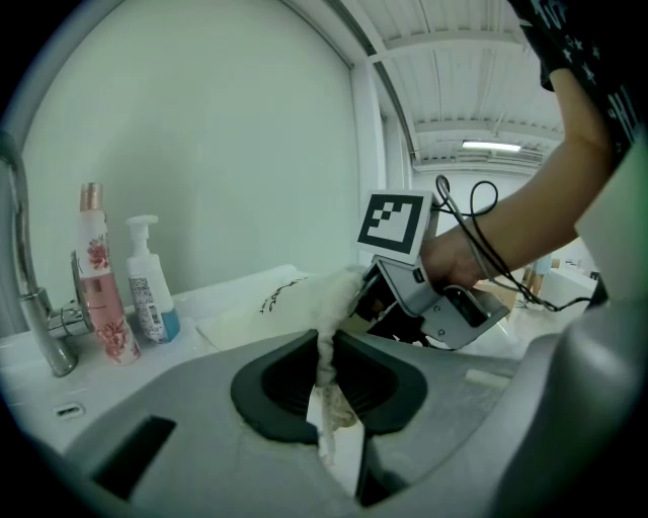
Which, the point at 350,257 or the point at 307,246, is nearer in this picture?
the point at 307,246

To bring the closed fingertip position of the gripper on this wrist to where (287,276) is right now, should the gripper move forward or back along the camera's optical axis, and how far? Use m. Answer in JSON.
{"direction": "forward", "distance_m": 0.281}

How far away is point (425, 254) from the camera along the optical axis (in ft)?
0.34

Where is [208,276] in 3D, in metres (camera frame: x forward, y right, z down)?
(0.363, -0.323, 0.055)

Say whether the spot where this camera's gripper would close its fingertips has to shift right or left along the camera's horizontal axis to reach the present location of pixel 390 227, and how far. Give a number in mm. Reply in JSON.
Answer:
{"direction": "right", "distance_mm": 47}

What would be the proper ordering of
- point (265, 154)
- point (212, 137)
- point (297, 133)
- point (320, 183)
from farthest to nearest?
point (320, 183), point (297, 133), point (265, 154), point (212, 137)

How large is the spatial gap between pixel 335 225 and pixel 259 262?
508mm

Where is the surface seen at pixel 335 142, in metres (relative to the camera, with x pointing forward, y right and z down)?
(0.799, 0.067, -0.698)

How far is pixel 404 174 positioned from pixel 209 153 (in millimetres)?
2403

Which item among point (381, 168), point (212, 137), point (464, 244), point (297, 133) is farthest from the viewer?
point (381, 168)

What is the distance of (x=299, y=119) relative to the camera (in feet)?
1.84

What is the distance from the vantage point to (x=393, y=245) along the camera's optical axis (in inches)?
4.56

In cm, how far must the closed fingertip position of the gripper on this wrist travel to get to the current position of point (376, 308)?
5.4

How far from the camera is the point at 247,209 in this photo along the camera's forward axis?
0.45 meters

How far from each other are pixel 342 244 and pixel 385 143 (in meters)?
1.65

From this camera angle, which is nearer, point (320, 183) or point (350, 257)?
point (320, 183)

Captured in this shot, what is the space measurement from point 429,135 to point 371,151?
162.1 cm

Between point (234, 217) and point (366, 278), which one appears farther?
point (234, 217)

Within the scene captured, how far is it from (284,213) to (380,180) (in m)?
0.82

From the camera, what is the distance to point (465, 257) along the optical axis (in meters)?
0.09

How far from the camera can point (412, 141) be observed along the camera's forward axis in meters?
1.82

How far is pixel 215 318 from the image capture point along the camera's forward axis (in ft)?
0.72

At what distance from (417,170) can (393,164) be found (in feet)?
4.20

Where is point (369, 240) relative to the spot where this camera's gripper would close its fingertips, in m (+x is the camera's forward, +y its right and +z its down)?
(0.022, 0.031, -0.068)

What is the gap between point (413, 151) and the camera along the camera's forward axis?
81.06 inches

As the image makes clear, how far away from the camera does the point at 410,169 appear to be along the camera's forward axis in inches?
85.41

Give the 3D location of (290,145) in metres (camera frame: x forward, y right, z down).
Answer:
(0.547, -0.144, -0.467)
